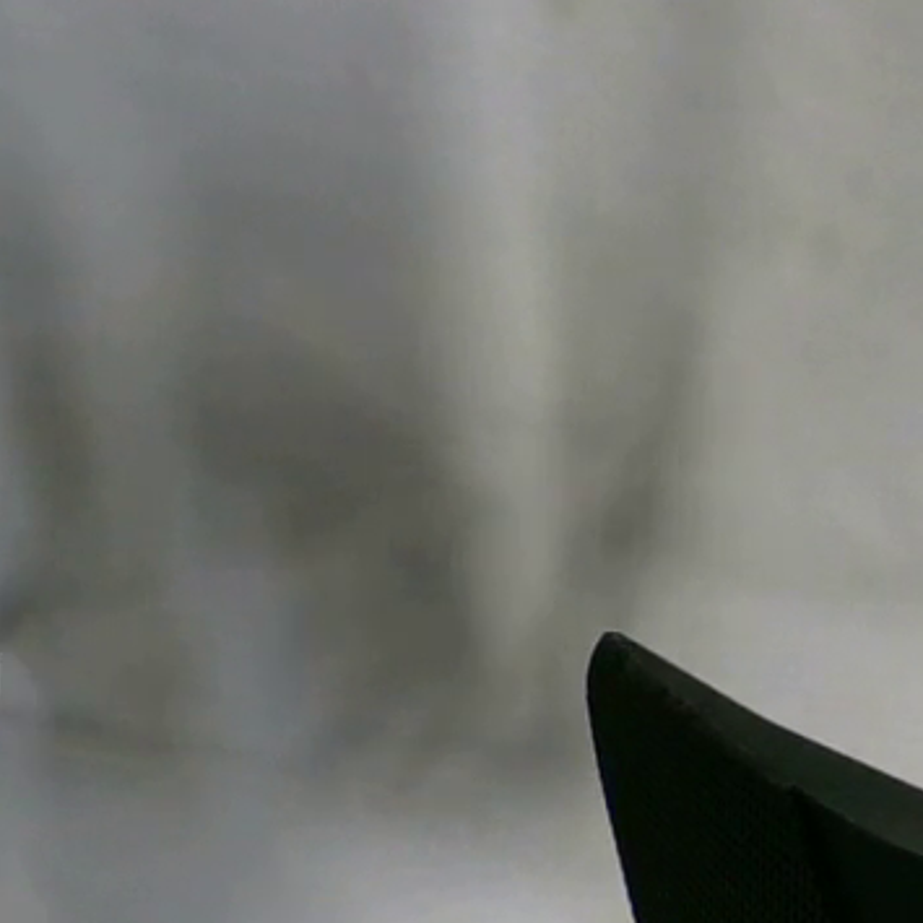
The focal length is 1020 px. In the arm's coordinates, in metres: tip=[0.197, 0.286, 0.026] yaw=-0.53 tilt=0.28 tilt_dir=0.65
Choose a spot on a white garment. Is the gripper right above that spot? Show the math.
White garment: pixel (711, 222)
Going straight down, the gripper lands at: (280, 579)
Error right in the picture ~ 0.058 m
Error up in the picture ~ 0.057 m
Picture right, in the arm's axes = (cos(yaw), sin(yaw)) = (cos(-0.53), sin(-0.53)) = (0.863, -0.506)
Picture up, in the arm's axes = (-sin(yaw), cos(yaw)) = (0.506, 0.863)
Move = error right * picture right + error up * picture up = 0.058 * (0.863, -0.506) + 0.057 * (0.506, 0.863) = (0.079, 0.020) m
Target = tip + move = (0.197, 0.286) + (0.079, 0.020) = (0.276, 0.306) m
Length of the move = sqrt(0.079**2 + 0.020**2) = 0.081 m
Lined up (within 0.02 m)? 0.081 >= 0.02, so no
